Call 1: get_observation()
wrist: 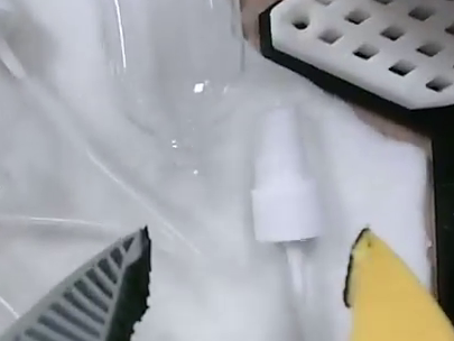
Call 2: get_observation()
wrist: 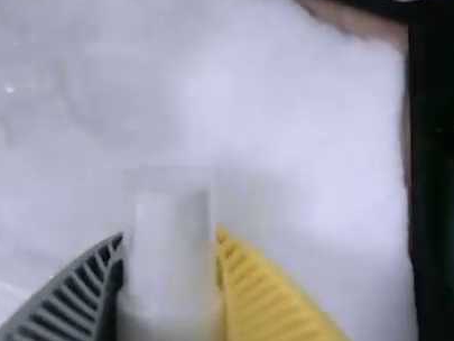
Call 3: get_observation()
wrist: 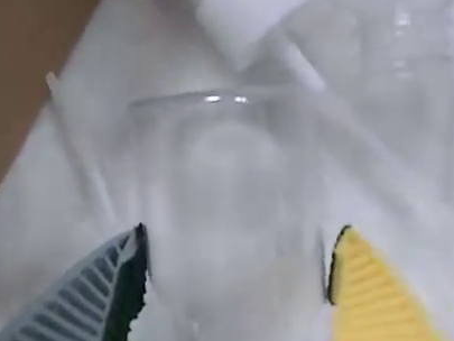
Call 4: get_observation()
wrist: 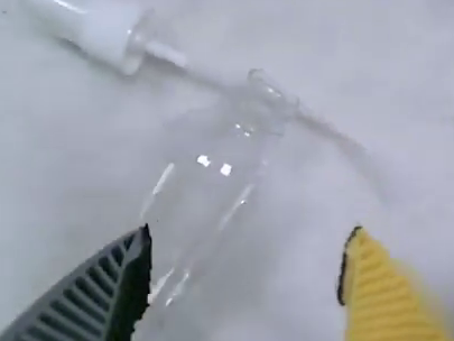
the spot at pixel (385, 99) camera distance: 17 cm.
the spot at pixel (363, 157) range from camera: 17 cm.
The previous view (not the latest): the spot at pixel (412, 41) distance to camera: 13 cm.
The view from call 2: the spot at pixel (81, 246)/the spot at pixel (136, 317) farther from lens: The spot at pixel (81, 246).
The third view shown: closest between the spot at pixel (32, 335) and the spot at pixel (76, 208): The spot at pixel (32, 335).
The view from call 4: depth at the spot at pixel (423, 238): 18 cm.
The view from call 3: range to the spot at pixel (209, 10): 12 cm.
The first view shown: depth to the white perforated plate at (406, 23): 14 cm.
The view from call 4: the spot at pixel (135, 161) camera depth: 19 cm.
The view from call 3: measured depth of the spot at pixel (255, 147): 14 cm.
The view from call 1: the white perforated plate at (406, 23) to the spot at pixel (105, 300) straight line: 10 cm.
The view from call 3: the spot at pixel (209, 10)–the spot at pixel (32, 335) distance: 8 cm.
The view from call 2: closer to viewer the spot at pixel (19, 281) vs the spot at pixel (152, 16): The spot at pixel (152, 16).
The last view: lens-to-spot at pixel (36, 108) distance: 20 cm.
